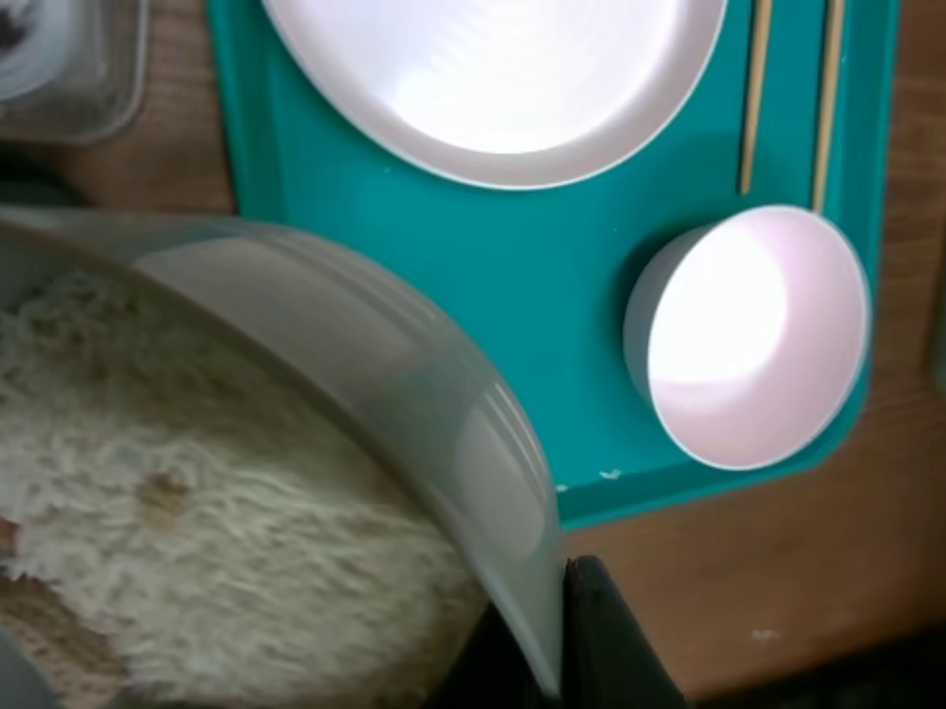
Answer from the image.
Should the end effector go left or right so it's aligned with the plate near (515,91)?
left
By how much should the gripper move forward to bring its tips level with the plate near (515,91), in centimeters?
21.3
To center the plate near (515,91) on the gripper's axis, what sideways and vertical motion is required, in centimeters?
1.8 left; 5.5 up
